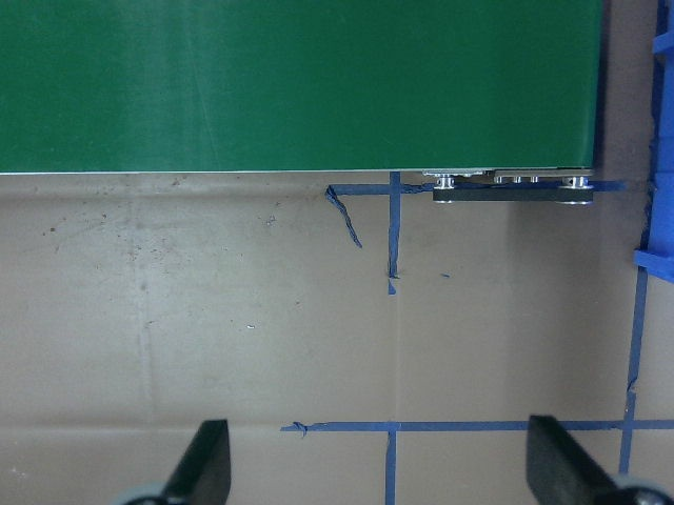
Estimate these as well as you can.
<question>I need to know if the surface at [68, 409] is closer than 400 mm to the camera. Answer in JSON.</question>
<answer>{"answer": false}</answer>
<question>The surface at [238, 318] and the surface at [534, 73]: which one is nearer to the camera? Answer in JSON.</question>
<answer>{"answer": "surface at [534, 73]"}</answer>
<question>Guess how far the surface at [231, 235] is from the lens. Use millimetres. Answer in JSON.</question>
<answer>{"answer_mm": 469}</answer>
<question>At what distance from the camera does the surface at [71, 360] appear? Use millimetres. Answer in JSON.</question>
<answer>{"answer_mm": 492}</answer>
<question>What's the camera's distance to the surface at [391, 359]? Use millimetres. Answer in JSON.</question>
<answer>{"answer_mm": 486}</answer>
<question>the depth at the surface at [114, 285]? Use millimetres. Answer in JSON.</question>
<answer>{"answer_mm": 479}</answer>
